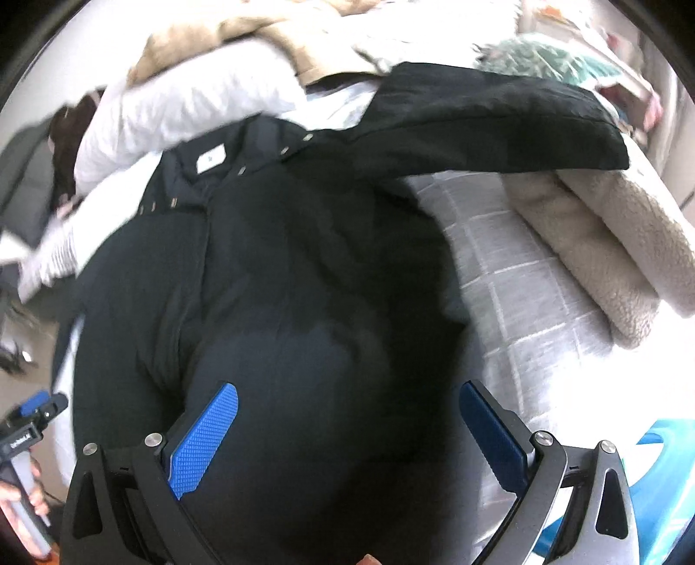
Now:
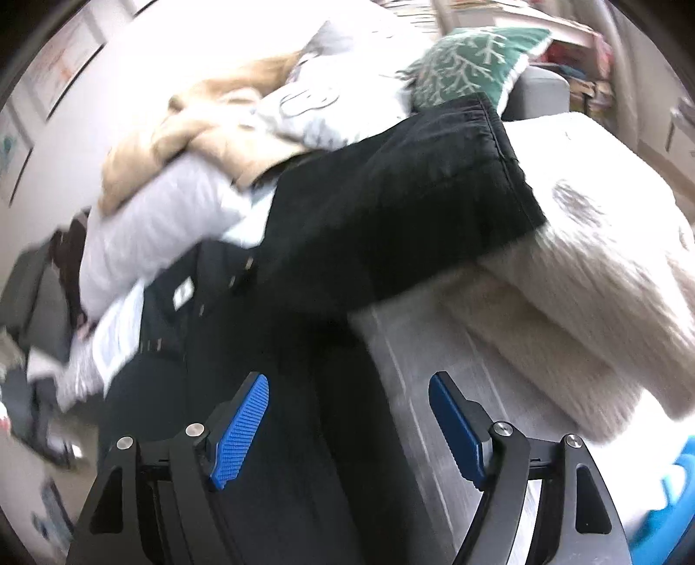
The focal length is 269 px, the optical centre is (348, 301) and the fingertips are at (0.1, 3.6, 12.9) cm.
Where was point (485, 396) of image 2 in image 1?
[549, 297]
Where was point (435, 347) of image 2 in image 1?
[513, 244]
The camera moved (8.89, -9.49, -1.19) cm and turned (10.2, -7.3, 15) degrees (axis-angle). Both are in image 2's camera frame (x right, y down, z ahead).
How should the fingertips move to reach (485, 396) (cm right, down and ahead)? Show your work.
Same point in image 1: (549, 297)
Lens distortion: too large to triangulate
Estimated depth ≈ 17.1 cm
Right of the camera ≈ 10.1 cm
Down from the camera ≈ 7.0 cm
From the fingertips = (right, down, depth) - fingertips = (10.1, 7.0, 17.1) - (0.1, 3.6, 12.9) = (10.0, 3.4, 4.2) cm
Would closing now pinch that exact spot? no
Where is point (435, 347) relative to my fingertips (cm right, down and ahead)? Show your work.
Same point in image 1: (513, 244)
Lens distortion: too large to triangulate
Estimated depth ≈ 21.1 cm
Right of the camera ≈ 7.2 cm
Down from the camera ≈ 3.8 cm
From the fingertips = (right, down, depth) - fingertips = (7.2, 3.8, 21.1) - (0.1, 3.6, 12.9) = (7.1, 0.2, 8.2) cm
Would closing now pinch that exact spot? no
